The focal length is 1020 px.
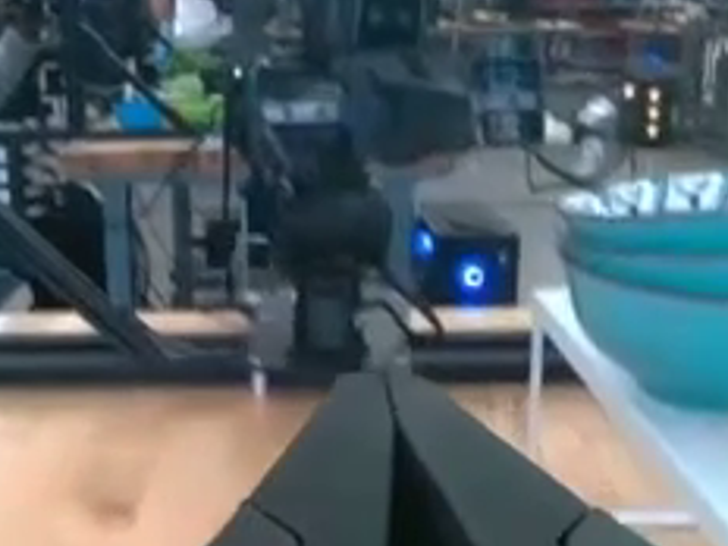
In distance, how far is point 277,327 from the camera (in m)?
0.818

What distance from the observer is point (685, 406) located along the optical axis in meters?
0.405

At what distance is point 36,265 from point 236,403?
202 millimetres

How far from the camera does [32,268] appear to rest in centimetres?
82.6

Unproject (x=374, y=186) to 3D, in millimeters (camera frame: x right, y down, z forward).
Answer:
(6, -64, 757)

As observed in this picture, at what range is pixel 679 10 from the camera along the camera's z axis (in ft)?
13.980

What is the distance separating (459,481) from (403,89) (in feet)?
1.688

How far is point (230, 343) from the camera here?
2.919 feet

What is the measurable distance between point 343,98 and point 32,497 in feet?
1.130

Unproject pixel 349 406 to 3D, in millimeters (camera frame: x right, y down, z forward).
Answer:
(-2, 13, 97)

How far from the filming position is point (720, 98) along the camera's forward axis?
4310mm

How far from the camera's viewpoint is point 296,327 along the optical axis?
2.650ft

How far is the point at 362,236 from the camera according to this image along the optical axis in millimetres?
763

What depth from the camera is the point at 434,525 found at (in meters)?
0.081

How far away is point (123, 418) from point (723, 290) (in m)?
0.560

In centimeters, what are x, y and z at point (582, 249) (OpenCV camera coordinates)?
(8.2, -0.9, 39.9)
